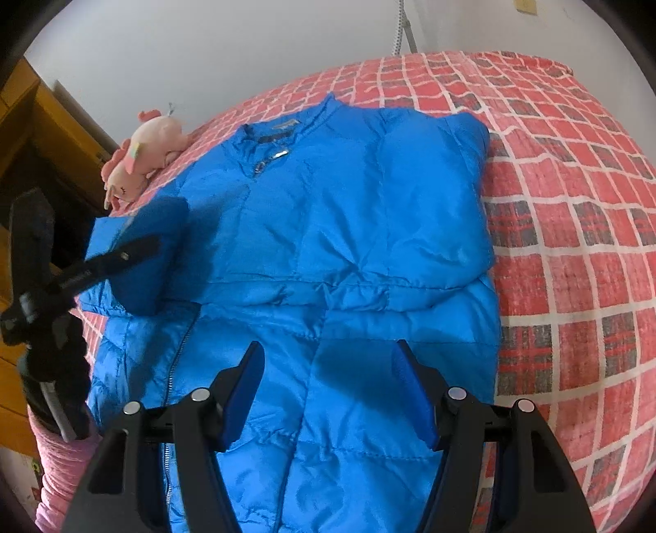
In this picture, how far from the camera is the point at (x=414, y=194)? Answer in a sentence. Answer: From the viewpoint of this photo, the point at (x=414, y=194) is 15 cm away.
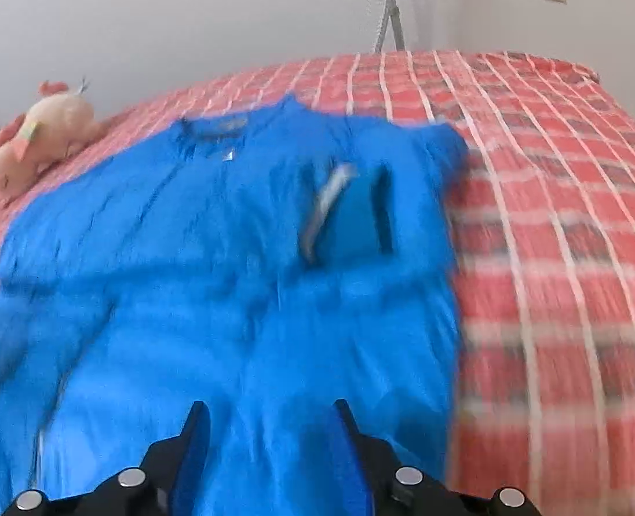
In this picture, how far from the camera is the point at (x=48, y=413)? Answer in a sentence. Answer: From the viewpoint of this photo, the point at (x=48, y=413) is 17 cm away.
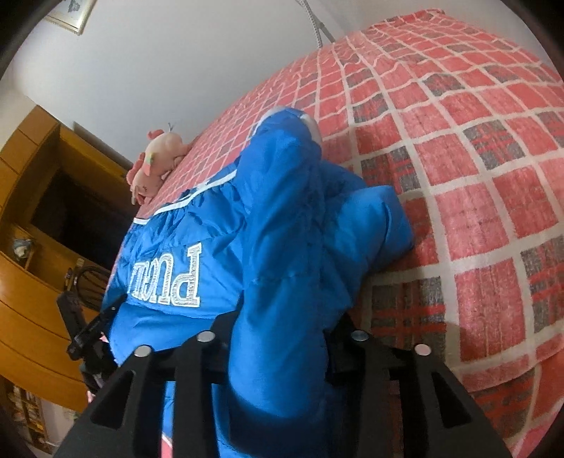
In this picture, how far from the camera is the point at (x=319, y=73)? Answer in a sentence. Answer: From the viewpoint of this photo, the point at (x=319, y=73) is 31 cm away.
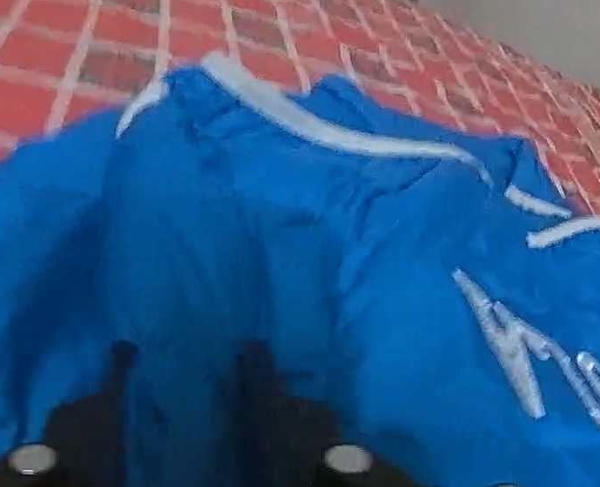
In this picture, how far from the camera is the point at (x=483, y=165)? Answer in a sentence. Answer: From the viewpoint of this photo, the point at (x=483, y=165) is 35 cm away.
